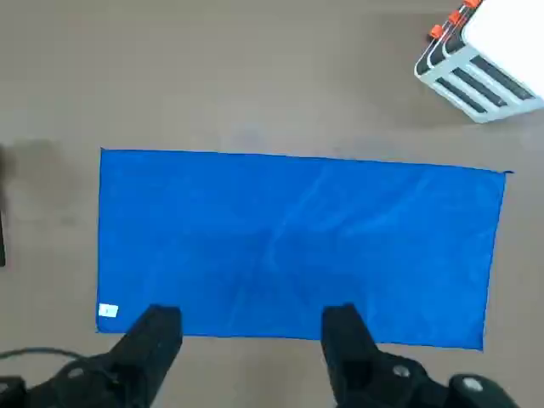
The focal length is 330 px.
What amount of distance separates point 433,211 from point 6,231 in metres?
0.792

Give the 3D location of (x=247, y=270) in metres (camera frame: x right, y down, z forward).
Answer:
(-0.050, 0.117, 0.608)

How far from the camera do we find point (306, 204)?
1.972 ft

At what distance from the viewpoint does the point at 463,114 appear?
596 mm

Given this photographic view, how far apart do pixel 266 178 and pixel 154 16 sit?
345mm

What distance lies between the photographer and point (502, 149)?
0.602 m

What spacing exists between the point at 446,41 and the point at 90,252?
0.702 m

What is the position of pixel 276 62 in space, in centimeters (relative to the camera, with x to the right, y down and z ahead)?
(0.4, -25.8, 58.2)

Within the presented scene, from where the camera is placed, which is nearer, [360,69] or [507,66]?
[507,66]

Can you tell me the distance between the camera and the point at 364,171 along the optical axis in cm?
59.9

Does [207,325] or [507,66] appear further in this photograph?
[207,325]

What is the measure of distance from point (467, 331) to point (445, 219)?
8.85 inches

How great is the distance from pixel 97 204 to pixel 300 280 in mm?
400

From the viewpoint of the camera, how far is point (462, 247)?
0.616m

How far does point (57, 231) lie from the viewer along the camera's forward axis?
1.984 feet

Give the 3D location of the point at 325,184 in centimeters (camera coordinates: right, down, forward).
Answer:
(9.3, -4.3, 59.9)

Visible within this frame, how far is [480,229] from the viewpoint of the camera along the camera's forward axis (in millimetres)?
613

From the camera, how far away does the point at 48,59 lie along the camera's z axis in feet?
1.890

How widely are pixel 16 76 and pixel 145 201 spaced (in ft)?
1.031

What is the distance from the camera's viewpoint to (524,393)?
0.642 meters
